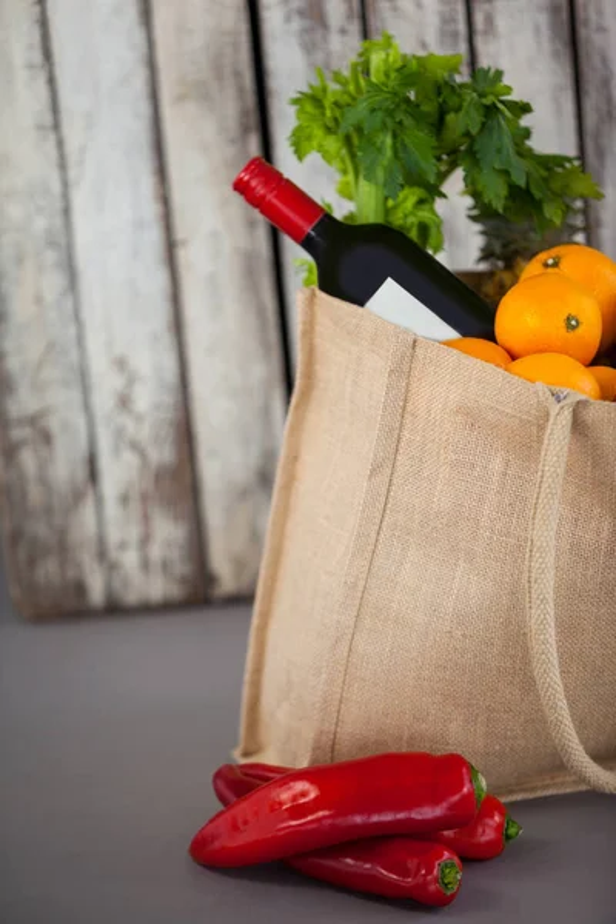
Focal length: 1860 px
Based on the photo, the length of the red chili pepper at (x=341, y=807) is estimated at 0.17 m.
Of the red chili pepper at (x=341, y=807) and the wine bottle at (x=368, y=262), the one sitting further away is the wine bottle.
A gripper closing on the orange at (x=549, y=318) needs an opening of about 0.07 m.
